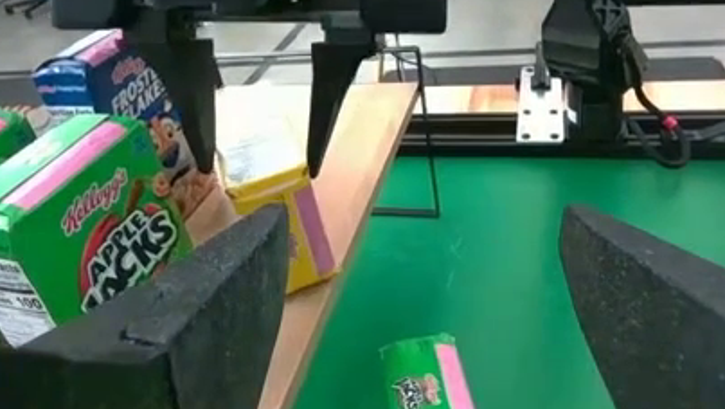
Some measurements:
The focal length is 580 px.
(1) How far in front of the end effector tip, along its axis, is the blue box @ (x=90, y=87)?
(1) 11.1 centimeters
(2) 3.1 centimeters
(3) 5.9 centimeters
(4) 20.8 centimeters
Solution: 4
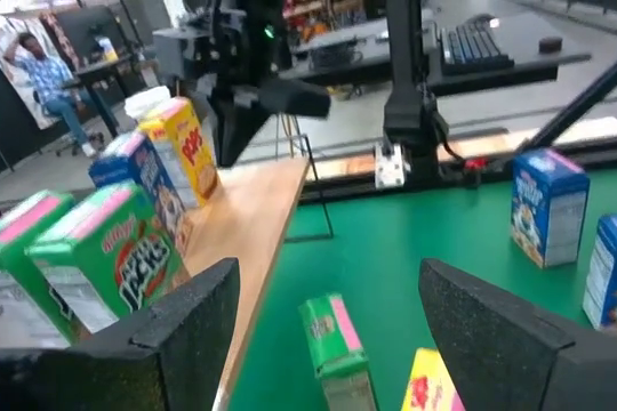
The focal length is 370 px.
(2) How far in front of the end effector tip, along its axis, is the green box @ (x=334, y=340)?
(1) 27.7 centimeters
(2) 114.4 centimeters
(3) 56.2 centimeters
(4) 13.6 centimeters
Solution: 4
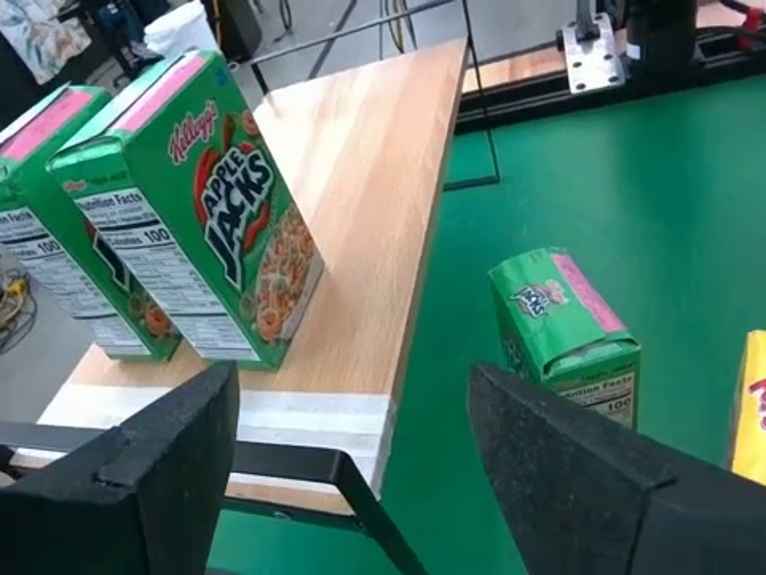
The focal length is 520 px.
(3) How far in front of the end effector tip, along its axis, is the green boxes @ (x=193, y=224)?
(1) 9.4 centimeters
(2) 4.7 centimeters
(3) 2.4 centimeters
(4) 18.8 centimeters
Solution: 1
